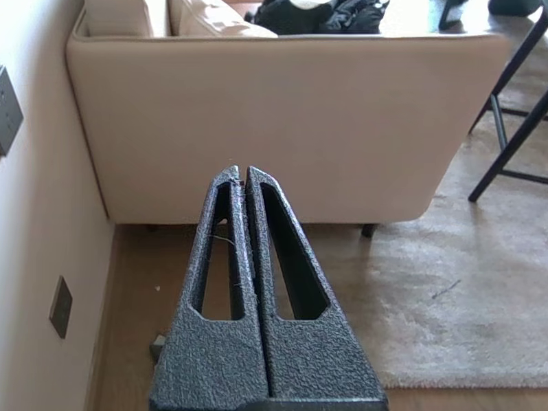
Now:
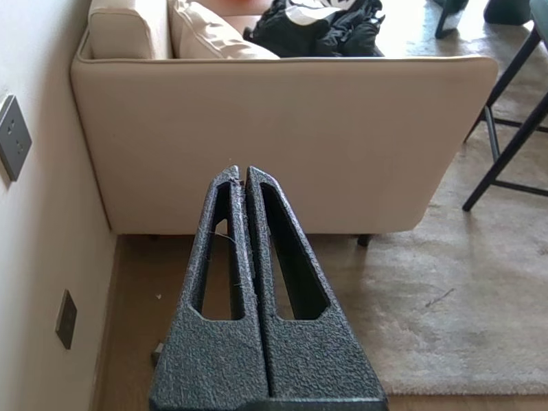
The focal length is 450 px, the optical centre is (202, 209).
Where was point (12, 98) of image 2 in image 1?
[1, 69]
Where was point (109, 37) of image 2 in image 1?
[106, 14]
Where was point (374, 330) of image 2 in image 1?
[379, 322]
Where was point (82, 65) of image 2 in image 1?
[78, 43]
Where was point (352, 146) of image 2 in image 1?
[357, 130]
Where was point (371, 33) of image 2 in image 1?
[375, 17]
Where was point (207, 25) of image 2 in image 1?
[207, 7]
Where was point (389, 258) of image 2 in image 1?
[394, 249]
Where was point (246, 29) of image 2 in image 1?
[248, 14]
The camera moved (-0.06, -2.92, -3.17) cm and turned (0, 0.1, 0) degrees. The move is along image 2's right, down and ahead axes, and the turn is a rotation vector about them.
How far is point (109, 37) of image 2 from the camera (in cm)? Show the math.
Same point in image 1: (106, 14)
Lens distortion: small
Without the rotation = (106, 14) rotated by (0, -0.1, 0) degrees = (105, 14)
Shift in y = 14 - 37 = -23 px
Pixels from centre = 14 - 209 = -195 px
Depth = (focal length · move down - pixels from centre · move ahead) / shift = (450 · (-2.92) - (-195) · (-3.17)) / (-23) = (-1314 - 618.15) / (-23) = -1932.15 / (-23) = 84.0 cm
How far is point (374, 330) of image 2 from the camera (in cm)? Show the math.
Same point in image 1: (379, 322)
Lens distortion: small
Without the rotation = (379, 322) rotated by (0, -0.1, 0) degrees = (378, 322)
Shift in y = 322 - 330 = -8 px, too small to triangulate
Depth by eye ≈ 119.0 cm
